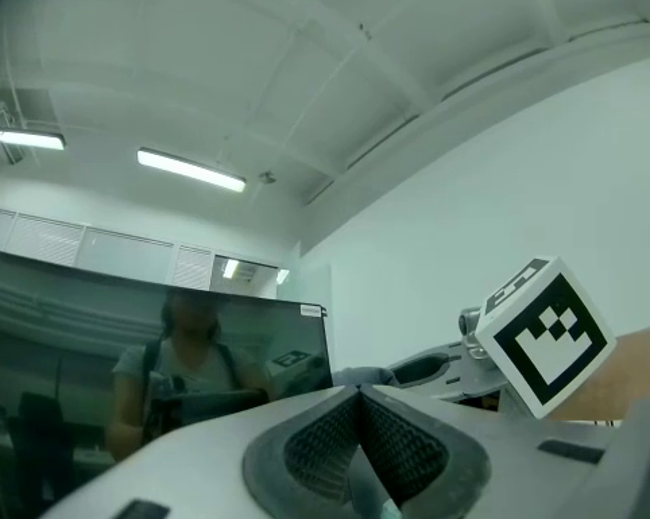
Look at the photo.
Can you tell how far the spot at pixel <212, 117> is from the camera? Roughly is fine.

1.9 metres

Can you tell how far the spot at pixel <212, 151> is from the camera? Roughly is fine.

2.5 metres

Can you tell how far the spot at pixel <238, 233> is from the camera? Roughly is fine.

2.8 metres

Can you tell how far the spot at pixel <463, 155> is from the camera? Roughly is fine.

1.3 metres

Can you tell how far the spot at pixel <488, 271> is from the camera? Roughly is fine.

1.0 metres

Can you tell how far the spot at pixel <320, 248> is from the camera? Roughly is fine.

2.6 metres

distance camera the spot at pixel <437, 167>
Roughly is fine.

1.4 metres

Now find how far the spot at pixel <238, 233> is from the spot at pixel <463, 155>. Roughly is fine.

2.7 metres

